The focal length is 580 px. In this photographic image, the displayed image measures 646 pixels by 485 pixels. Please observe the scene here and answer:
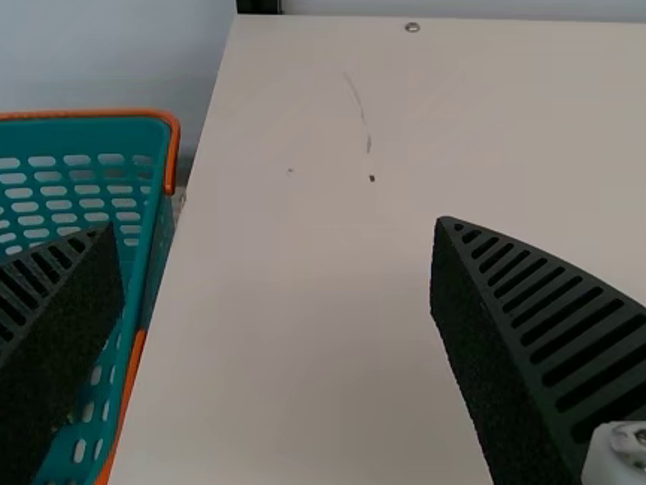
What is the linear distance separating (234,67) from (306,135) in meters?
0.109

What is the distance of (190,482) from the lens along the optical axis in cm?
27.7

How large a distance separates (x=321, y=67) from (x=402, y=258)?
21.2cm

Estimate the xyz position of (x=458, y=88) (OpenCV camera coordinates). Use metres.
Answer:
(0.111, -0.126, 0.476)

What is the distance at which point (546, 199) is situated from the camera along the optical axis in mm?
397

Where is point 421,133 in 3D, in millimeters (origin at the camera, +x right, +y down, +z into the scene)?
(74, -82, 440)

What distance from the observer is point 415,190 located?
0.401 metres

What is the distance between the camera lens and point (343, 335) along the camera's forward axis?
1.078 ft

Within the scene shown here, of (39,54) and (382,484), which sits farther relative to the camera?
(39,54)

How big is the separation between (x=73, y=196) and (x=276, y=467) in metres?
0.413

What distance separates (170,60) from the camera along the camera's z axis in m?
0.650

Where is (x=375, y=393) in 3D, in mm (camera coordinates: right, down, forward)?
(27, 79, 306)

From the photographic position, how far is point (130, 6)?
1.977ft

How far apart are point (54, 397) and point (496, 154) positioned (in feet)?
1.237

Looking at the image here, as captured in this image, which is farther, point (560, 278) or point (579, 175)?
point (579, 175)

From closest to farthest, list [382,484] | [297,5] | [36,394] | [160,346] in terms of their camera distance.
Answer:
1. [36,394]
2. [382,484]
3. [160,346]
4. [297,5]

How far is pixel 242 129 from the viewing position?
1.452 feet

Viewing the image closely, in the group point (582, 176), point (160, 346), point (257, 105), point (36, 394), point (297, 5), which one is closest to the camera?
point (36, 394)

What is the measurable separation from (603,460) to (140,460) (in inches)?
10.25

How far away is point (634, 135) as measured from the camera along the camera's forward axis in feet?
1.448

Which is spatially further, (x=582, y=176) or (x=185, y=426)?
(x=582, y=176)

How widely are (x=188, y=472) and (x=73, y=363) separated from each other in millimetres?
190

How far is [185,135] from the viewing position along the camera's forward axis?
732 millimetres
